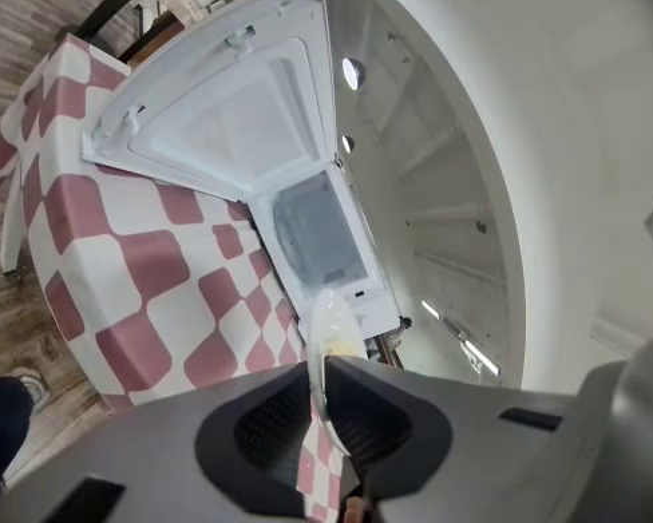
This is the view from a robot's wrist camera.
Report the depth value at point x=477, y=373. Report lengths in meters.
3.52m.
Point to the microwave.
x=319, y=233
